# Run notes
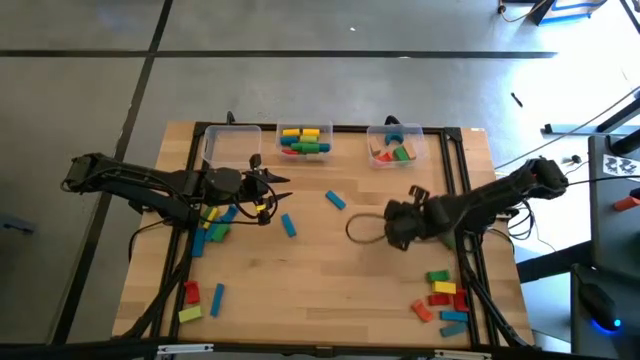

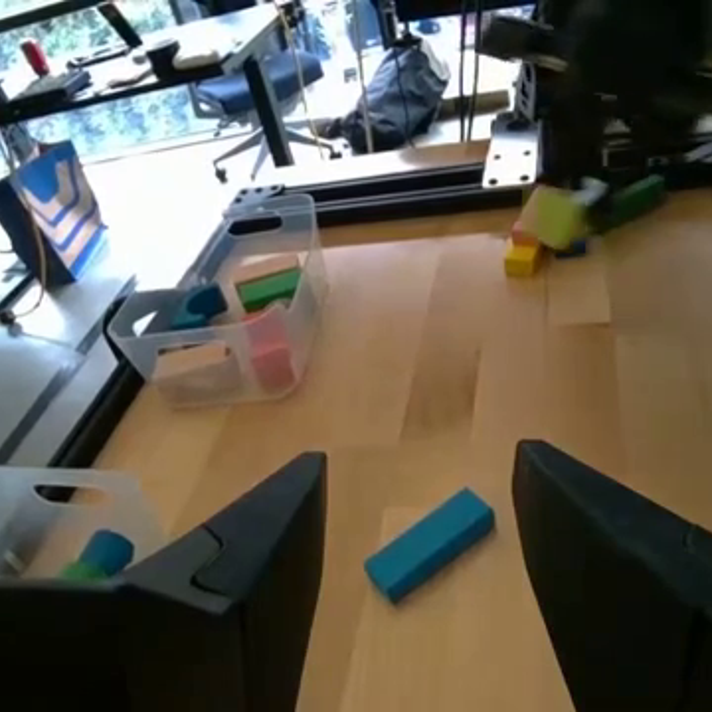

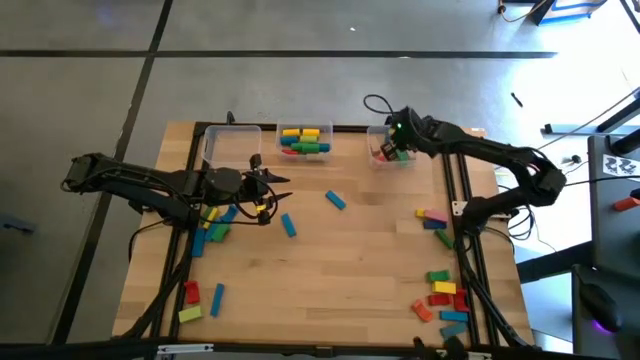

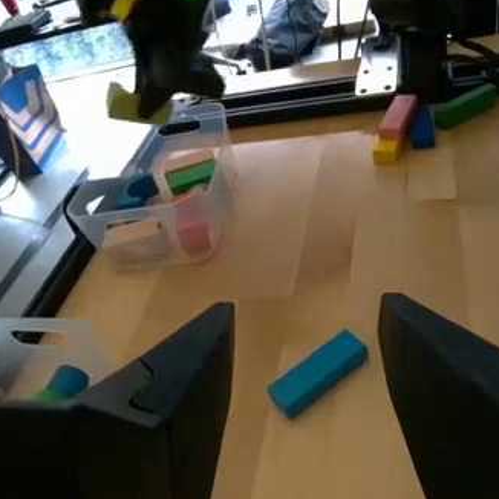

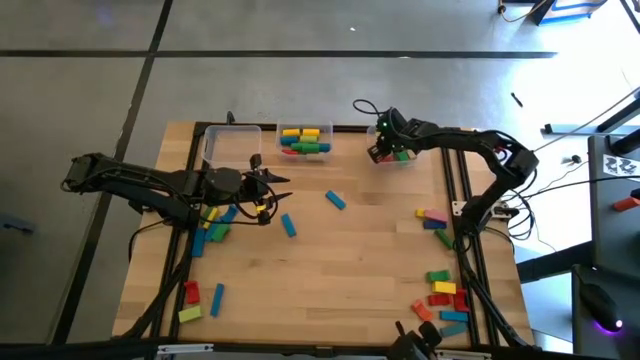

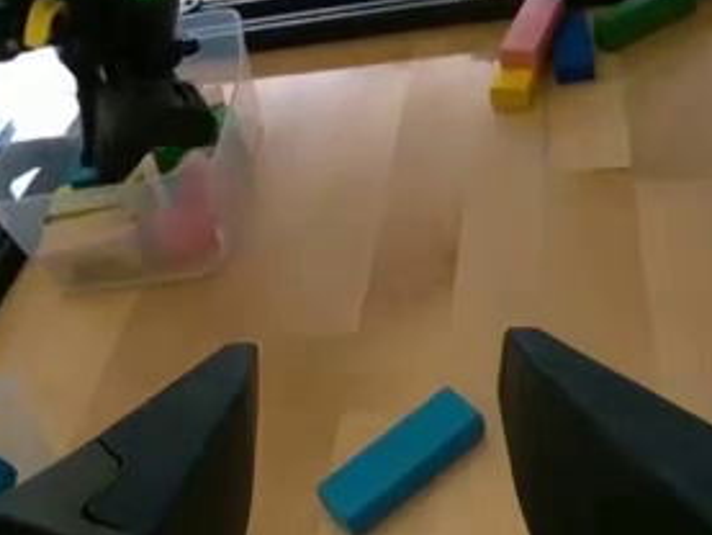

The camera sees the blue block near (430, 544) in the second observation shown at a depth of 35.2 centimetres.
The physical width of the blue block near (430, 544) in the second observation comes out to 2.7 centimetres.
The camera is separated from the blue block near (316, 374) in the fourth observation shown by 35.2 centimetres.
